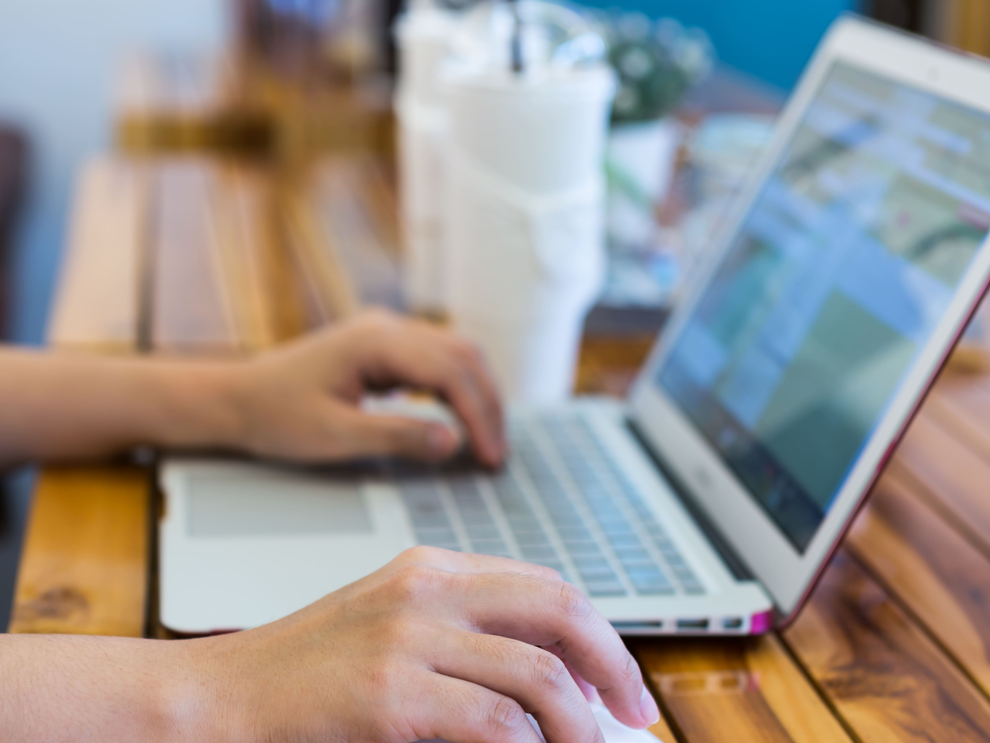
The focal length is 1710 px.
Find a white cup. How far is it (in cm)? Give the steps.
Location: (526, 218)
Edges: (523, 400), (526, 78)
Size in the image = √((526 - 523)² + (400 - 78)²) = 322 px
Real size ≈ 15.5 cm
Distance = focal length × real size / size in the image = 1710 × 15.5 / 322 = 82.3 cm
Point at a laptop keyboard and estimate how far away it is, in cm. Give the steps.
Location: (555, 514)
Edges: (401, 480), (701, 583)
Size in the image = √((701 - 401)² + (583 - 480)²) = 317 px
Real size ≈ 13.0 cm
Distance = focal length × real size / size in the image = 1710 × 13.0 / 317 = 70.1 cm
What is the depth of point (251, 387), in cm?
74.5
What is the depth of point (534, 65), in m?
0.824
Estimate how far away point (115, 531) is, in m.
0.700
